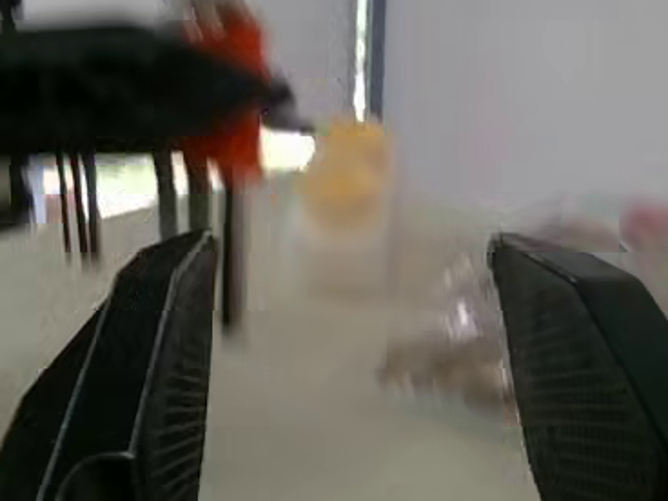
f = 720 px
Query: how far is it the spot at (x=394, y=394) to the spot at (x=616, y=422)
In cm, please.
Result: 34.3
Query: What is the direct line distance between the spot at (x=389, y=29) and the spot at (x=135, y=264) in cm?
Result: 100.2
Query: Estimate how far from the lens the spot at (x=389, y=29) is. In cm, please.
Result: 102.7
Query: Estimate the camera's range to the spot at (x=616, y=422). In cm, please.
Result: 6.9
Query: Which is farther away in this picture, the spot at (x=193, y=39) or the spot at (x=365, y=49)?
Result: spot at (x=365, y=49)
